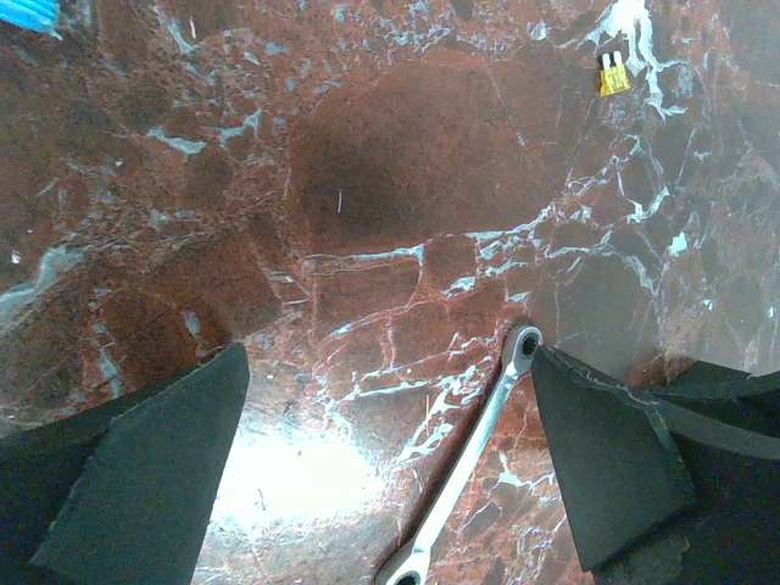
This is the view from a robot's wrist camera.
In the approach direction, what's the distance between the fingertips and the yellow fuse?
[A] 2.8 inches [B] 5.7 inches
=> B
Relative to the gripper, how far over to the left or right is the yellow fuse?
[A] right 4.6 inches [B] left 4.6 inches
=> A
